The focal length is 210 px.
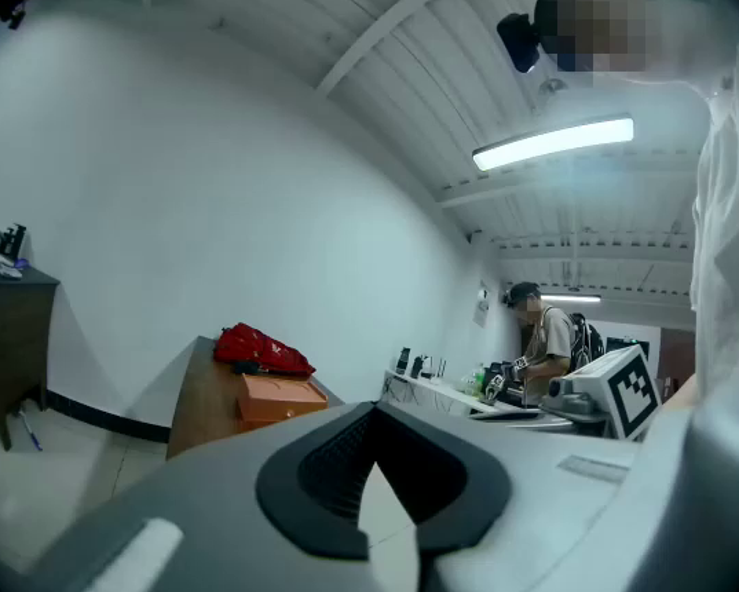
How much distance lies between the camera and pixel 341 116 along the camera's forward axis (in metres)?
1.453

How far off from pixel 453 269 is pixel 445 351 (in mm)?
1083

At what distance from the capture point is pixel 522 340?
5618 mm

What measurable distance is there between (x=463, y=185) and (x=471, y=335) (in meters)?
1.877

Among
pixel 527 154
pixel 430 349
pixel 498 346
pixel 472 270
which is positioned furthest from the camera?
pixel 498 346

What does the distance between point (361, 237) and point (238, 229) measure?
2.957ft

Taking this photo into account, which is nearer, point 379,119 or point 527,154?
point 527,154

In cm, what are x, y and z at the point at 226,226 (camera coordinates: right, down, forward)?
(-81.2, -40.6, 101.9)

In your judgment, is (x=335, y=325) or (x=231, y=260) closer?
(x=231, y=260)

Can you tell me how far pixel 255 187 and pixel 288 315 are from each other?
0.834 metres

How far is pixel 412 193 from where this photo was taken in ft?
6.716

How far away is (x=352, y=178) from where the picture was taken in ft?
5.115

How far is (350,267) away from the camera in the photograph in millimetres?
1589

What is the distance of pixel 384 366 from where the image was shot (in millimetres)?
1888

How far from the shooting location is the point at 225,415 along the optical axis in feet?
1.353

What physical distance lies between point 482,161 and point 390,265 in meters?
1.145

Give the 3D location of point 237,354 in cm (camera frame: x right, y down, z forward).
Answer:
(-57.1, 24.9, 78.4)

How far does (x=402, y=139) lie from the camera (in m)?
1.790

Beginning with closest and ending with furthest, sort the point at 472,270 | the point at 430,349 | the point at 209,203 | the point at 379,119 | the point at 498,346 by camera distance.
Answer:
the point at 209,203
the point at 379,119
the point at 430,349
the point at 472,270
the point at 498,346

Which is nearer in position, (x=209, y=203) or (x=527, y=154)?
(x=209, y=203)

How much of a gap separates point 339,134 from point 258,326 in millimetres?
1588

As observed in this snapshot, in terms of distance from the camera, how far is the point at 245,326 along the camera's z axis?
97.3cm

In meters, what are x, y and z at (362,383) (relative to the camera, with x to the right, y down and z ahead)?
(-0.059, 0.768, 1.730)
